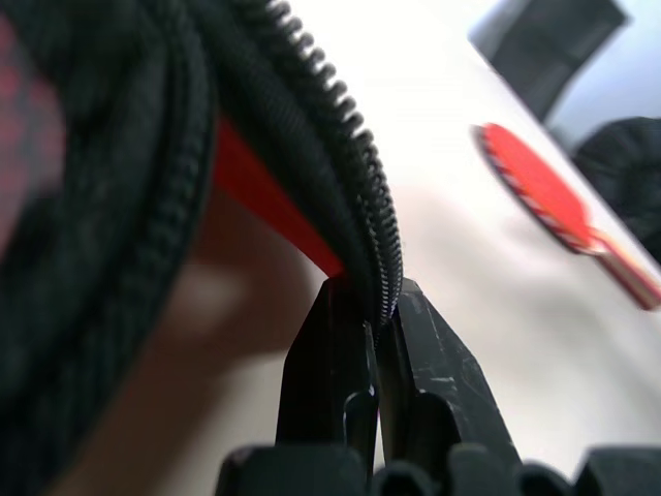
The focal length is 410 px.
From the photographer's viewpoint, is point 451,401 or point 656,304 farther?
point 656,304

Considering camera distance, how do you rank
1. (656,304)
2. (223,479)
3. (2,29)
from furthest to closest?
(656,304)
(2,29)
(223,479)

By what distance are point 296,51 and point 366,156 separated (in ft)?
0.058

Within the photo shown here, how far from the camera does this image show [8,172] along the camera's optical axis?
0.242ft

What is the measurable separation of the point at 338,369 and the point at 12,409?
43 mm

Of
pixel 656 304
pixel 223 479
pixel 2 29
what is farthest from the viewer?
pixel 656 304

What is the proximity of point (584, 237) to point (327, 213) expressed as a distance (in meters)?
0.380

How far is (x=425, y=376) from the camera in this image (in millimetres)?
62

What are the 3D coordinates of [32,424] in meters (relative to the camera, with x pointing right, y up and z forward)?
(-0.038, -0.022, 0.052)

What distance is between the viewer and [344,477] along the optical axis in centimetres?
4.9

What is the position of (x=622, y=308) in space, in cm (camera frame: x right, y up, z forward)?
(26.0, -5.1, 35.8)

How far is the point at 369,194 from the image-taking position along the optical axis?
0.061 meters

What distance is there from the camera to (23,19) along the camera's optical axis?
0.066 metres

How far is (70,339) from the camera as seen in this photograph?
5.5 cm

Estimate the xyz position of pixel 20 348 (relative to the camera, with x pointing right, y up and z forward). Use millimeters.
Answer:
(-42, -13, 54)

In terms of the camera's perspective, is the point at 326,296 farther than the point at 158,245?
Yes

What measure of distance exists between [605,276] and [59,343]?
44.7cm

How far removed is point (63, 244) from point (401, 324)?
54 mm

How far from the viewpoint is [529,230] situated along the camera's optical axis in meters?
0.326

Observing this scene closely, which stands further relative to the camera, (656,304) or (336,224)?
(656,304)

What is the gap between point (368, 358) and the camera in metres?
0.064

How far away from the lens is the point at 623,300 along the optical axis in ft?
1.229

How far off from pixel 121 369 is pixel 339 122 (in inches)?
1.94
